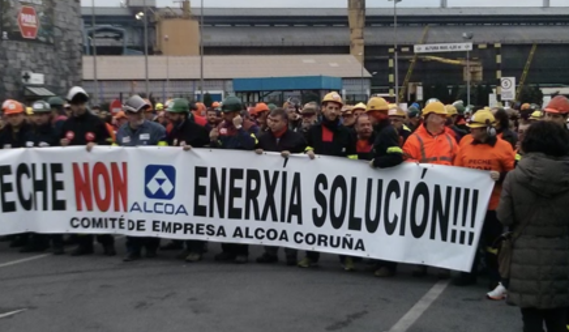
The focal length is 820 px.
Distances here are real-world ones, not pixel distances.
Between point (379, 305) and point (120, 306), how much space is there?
8.28 ft

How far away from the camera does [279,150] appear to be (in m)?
10.1

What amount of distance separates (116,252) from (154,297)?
2.97 m

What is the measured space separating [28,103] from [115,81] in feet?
50.3

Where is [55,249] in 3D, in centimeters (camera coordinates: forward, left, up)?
(1093, 310, -112)

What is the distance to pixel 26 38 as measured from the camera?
42.4m

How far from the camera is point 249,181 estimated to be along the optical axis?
33.1 ft

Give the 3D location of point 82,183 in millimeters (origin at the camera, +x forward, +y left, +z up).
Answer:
(10600, 2644, -231)

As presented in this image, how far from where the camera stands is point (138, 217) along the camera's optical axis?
34.1 feet

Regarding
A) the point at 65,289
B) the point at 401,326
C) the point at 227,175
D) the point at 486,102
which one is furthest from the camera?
the point at 486,102

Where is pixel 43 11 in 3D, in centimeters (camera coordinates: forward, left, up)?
(4392, 1308, 840)

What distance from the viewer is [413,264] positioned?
10002 mm

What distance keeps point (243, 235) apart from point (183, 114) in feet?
5.75

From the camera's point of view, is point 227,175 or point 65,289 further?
point 227,175

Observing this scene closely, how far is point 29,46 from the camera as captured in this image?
42.8 m

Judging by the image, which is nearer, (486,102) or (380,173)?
(380,173)

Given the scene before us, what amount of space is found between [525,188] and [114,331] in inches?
142

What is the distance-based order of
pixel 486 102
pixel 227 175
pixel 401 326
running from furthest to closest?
pixel 486 102 → pixel 227 175 → pixel 401 326

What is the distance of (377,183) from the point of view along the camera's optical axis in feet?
31.3

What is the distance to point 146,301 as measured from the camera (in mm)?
8027

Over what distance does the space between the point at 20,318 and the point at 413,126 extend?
897 centimetres

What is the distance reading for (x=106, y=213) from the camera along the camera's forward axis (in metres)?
10.5
